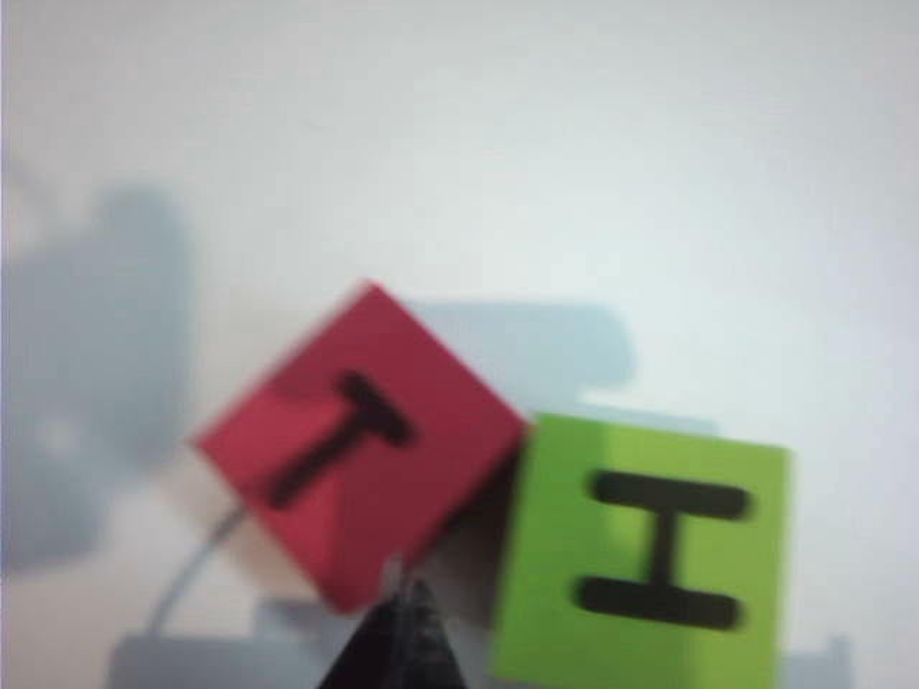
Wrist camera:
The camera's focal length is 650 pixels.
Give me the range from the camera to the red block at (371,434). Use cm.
13.5
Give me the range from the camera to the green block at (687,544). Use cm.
12.4
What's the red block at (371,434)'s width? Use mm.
51
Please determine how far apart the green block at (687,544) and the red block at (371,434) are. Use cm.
6.5
